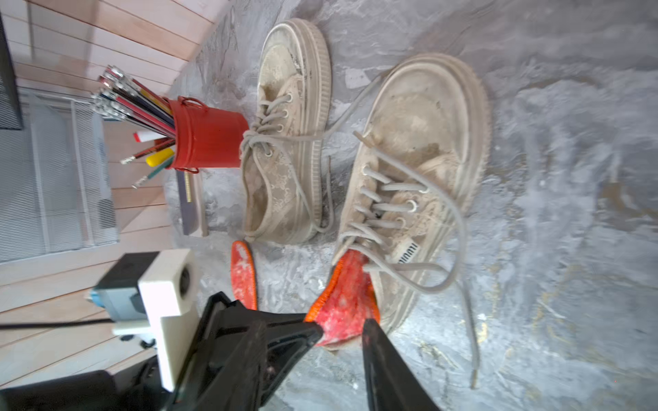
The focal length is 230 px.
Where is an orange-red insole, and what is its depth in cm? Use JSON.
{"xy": [345, 304], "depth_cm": 17.2}
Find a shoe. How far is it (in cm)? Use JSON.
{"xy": [282, 143], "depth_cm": 23.8}
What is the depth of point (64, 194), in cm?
51.5
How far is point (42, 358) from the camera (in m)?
0.542
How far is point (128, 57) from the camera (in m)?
0.518
